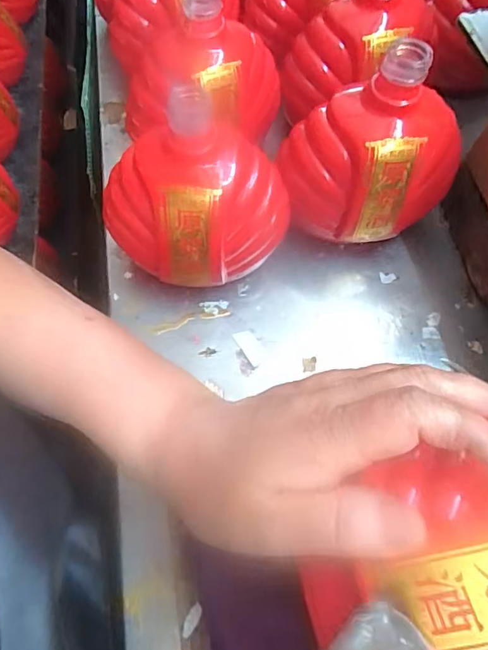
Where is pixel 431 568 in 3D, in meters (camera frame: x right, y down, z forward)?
(0.065, 0.083, 0.208)

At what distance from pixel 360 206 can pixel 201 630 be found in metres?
0.269

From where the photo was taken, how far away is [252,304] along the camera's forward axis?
0.397 m

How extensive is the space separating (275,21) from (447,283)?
28.5 cm

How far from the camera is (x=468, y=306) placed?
405mm

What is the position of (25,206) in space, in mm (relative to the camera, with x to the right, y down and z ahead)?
(-292, -159, 611)

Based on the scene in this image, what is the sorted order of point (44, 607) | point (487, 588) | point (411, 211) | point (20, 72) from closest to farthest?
point (487, 588) → point (44, 607) → point (411, 211) → point (20, 72)

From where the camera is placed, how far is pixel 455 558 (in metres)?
0.207

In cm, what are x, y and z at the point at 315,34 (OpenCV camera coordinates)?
(5.8, -23.6, 37.0)

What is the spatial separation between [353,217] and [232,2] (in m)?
0.255

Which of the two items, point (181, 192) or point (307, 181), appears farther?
point (307, 181)

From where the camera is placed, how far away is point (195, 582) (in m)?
0.297

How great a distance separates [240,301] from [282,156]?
118mm

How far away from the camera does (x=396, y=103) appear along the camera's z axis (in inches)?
11.82

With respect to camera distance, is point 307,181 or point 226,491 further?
point 307,181

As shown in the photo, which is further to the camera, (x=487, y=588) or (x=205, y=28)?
(x=205, y=28)

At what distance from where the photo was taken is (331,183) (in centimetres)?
36.6

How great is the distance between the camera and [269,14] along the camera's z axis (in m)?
0.429

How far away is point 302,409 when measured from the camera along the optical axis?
0.231m

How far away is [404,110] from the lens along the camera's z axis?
11.94 inches

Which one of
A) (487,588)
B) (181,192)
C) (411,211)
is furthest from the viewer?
(411,211)

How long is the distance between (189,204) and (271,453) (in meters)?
0.154

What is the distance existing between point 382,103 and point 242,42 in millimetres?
121
